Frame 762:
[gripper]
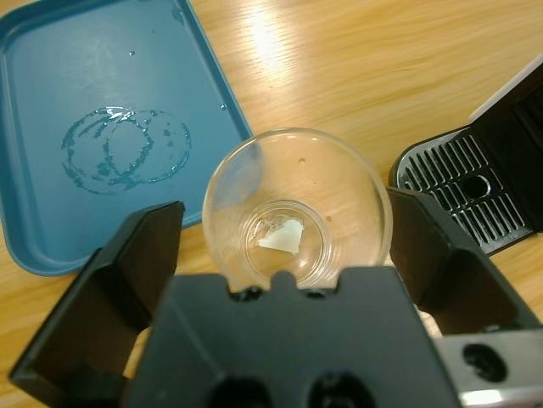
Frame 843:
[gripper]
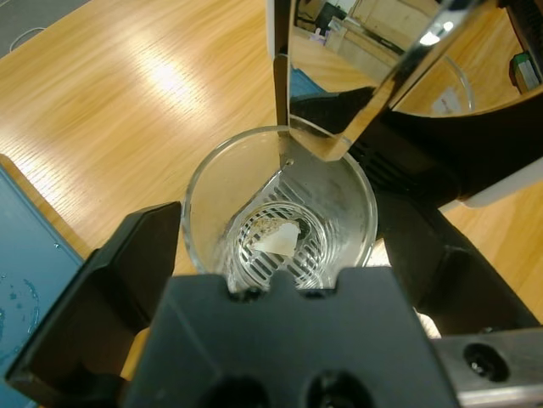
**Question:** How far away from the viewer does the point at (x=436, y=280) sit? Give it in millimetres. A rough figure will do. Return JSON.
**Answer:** {"value_mm": 78}

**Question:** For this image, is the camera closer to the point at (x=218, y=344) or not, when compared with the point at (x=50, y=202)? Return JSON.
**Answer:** {"value": true}

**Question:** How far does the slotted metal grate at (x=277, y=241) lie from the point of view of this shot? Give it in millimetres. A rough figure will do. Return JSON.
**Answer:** {"value_mm": 171}

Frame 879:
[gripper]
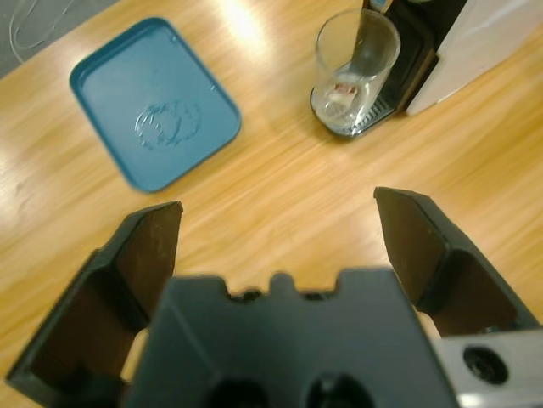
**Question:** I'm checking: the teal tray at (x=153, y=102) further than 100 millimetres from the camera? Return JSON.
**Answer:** {"value": true}

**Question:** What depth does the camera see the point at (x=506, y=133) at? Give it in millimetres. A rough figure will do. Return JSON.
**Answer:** {"value_mm": 300}

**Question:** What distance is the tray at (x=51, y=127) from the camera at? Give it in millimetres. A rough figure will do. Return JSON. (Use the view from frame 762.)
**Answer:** {"value_mm": 182}

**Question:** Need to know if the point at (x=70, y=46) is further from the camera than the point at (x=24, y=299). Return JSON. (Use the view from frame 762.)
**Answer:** {"value": true}

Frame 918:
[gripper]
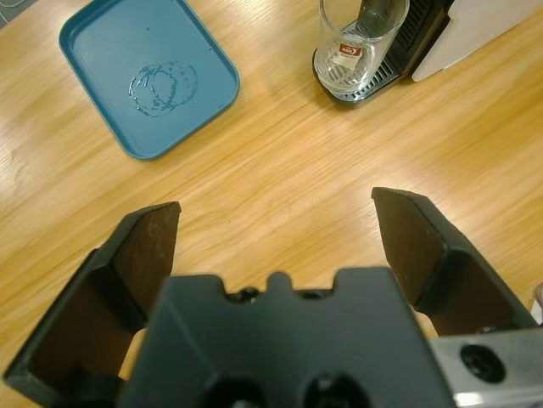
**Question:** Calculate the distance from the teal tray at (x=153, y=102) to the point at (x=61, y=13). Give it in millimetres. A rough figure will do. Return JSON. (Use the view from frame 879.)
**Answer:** {"value_mm": 1763}

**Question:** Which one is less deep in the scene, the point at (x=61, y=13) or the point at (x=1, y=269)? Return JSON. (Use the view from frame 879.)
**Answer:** {"value": "point at (x=1, y=269)"}

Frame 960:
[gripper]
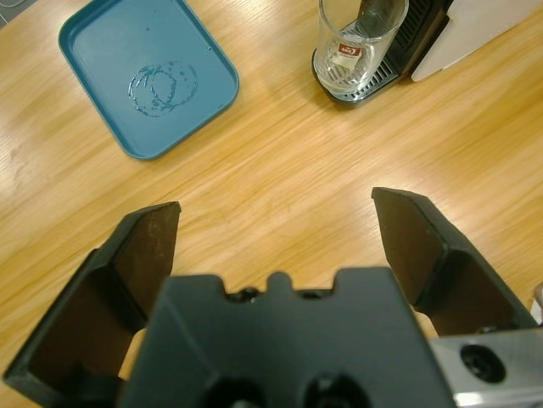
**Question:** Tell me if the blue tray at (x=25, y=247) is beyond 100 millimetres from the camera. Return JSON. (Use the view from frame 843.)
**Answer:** {"value": true}

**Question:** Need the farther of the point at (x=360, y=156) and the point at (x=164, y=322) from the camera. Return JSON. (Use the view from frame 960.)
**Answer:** {"value": "point at (x=360, y=156)"}

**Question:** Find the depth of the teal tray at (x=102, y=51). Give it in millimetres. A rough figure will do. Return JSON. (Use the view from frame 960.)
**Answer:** {"value_mm": 329}

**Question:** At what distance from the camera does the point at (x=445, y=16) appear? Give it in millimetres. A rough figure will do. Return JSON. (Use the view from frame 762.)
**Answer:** {"value_mm": 241}

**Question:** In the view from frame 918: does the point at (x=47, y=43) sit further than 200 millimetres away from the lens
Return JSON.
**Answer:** {"value": true}

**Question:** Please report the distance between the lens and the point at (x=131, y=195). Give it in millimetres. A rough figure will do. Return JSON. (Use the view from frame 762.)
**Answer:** {"value_mm": 173}

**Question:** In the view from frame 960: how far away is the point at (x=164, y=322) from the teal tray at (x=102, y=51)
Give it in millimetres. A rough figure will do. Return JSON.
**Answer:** {"value_mm": 426}

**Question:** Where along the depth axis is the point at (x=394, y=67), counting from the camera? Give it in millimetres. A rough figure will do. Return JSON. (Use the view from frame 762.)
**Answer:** {"value_mm": 220}

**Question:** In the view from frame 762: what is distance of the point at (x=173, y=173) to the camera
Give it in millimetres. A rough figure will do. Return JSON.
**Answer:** {"value_mm": 179}

